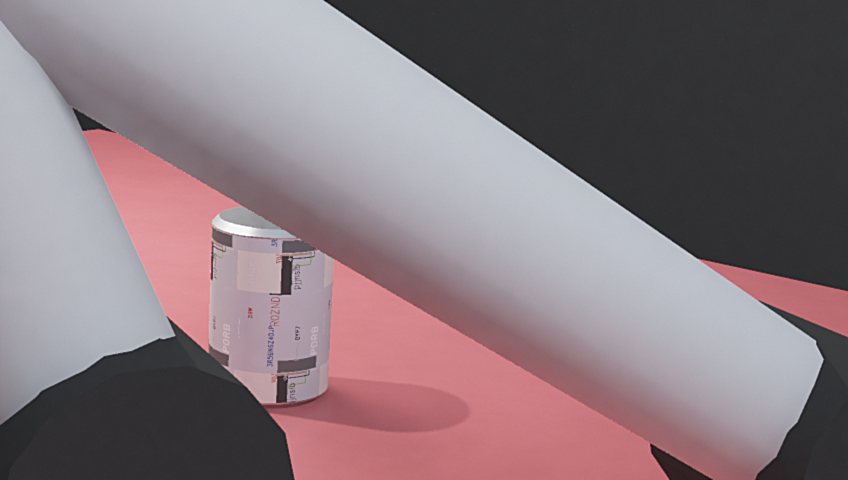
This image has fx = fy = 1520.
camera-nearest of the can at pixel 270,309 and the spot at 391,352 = can at pixel 270,309
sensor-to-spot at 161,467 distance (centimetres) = 46.3
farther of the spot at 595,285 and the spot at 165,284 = spot at 165,284
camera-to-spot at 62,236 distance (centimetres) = 45.1
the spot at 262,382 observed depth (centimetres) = 90.2
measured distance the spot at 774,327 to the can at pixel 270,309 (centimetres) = 36.8
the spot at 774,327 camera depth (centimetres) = 60.3
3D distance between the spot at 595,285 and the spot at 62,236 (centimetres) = 19.2
